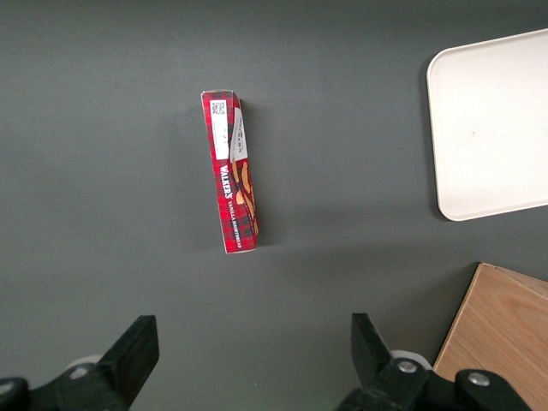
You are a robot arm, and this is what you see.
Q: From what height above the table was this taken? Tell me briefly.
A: The lens's height over the table is 52.9 cm.
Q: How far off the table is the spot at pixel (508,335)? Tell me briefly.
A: Relative to the table, the height of the spot at pixel (508,335) is 10.9 cm.
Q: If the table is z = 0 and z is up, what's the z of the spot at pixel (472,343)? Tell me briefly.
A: Measured up from the table, the spot at pixel (472,343) is at 5.9 cm.
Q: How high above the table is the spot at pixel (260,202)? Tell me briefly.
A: Measured up from the table, the spot at pixel (260,202) is at 0.0 cm.
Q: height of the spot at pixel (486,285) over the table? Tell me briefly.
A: Measured up from the table, the spot at pixel (486,285) is at 3.7 cm.
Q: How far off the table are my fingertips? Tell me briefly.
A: The tool tip's height over the table is 37.9 cm.
